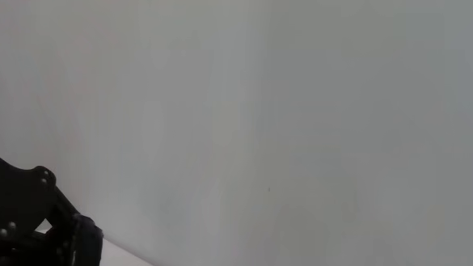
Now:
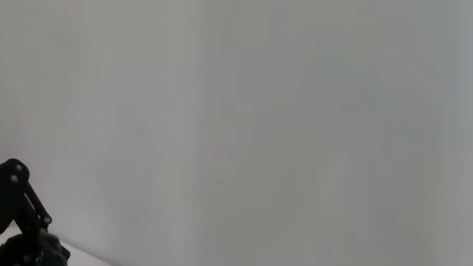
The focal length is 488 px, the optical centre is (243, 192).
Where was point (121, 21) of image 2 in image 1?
[176, 27]
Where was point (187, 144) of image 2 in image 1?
[238, 150]
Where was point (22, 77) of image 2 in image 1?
[75, 80]
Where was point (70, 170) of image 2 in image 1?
[120, 172]
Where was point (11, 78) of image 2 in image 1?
[65, 80]
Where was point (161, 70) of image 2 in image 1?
[214, 76]
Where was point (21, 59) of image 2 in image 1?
[75, 62]
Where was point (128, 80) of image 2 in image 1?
[181, 85]
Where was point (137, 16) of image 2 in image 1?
[191, 22]
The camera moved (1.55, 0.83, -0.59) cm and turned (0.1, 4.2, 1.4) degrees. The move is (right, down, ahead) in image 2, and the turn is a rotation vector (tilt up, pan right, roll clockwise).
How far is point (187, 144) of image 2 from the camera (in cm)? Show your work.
In image 1: (238, 150)
Lens distortion: small
With the camera's turn undone = (238, 150) rotated by (-0.1, -4.2, -1.4) degrees = (201, 151)
Parallax in x = 201 - 187 = 14 px
Pixels from centre = 201 - 243 = -42 px
Depth = (focal length * move right - pixels from centre * move ahead) / parallax = (488 * 1.55 - (-42) * (-0.59)) / 14 = (756.4 - 24.78) / 14 = 731.62 / 14 = 52.3 cm
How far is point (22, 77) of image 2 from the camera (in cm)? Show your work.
In image 1: (75, 80)
Lens distortion: small
With the camera's turn undone = (75, 80) rotated by (-0.1, -4.2, -1.4) degrees = (31, 82)
Parallax in x = 31 - 22 = 9 px, too small to triangulate
Depth ≈ 70.4 cm
